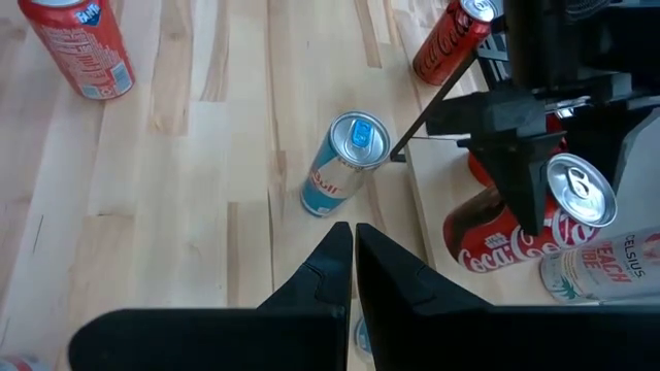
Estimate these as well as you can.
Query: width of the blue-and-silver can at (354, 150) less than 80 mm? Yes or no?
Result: yes
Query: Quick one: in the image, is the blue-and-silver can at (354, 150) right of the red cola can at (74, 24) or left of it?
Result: right
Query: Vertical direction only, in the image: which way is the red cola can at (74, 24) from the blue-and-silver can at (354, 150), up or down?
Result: up
